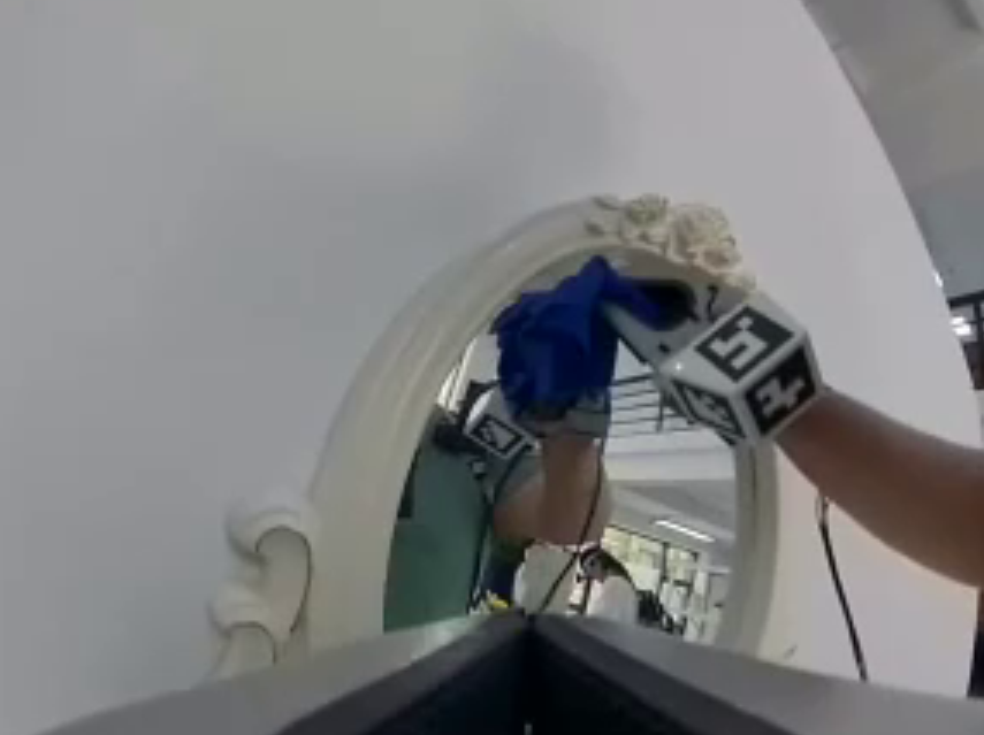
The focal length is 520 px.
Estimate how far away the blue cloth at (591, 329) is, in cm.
44.5
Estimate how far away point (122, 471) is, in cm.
26.6
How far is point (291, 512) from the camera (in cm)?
29.4
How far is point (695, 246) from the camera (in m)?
0.547
